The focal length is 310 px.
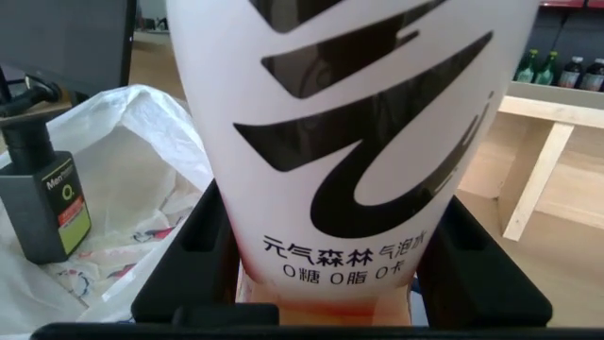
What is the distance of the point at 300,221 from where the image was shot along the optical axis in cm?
6.6

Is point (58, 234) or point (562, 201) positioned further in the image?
point (562, 201)

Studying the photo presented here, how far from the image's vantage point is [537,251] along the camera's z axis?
412 mm

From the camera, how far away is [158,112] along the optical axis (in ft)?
1.197

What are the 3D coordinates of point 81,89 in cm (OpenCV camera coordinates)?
(-34.4, -12.9, 47.8)

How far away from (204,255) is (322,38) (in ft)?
0.198

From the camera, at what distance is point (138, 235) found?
13.85 inches

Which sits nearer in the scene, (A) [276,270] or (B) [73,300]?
(A) [276,270]

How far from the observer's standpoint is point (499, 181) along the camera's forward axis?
0.450 metres

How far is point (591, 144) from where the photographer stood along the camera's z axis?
382 mm

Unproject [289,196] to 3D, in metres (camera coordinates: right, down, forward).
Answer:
(-0.002, 0.005, 0.062)

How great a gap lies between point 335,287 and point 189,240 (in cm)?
4.1

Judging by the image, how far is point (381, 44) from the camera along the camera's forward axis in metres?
0.044

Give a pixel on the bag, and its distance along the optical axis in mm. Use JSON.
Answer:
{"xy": [142, 179], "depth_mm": 405}

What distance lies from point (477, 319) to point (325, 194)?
0.140ft

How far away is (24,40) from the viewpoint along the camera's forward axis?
561 millimetres

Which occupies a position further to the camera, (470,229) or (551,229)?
(551,229)

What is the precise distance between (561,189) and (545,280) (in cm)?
13.7
